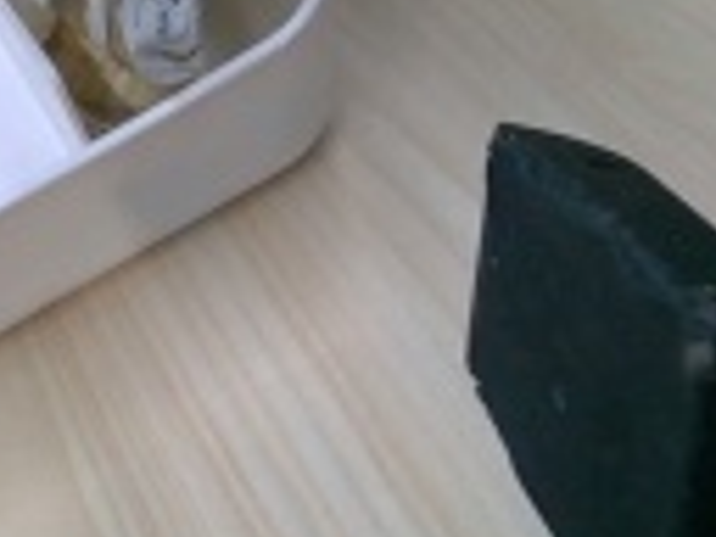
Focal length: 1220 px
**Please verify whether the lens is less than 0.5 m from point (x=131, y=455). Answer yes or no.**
Yes.

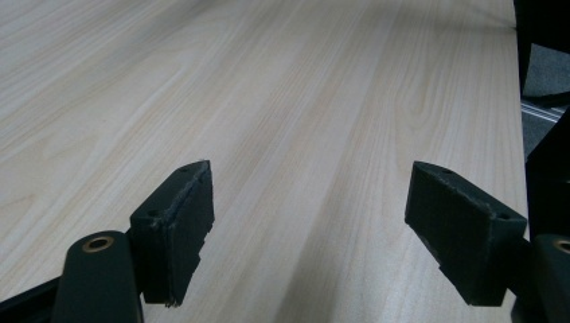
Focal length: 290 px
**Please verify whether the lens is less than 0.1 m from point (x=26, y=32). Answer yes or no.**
No.

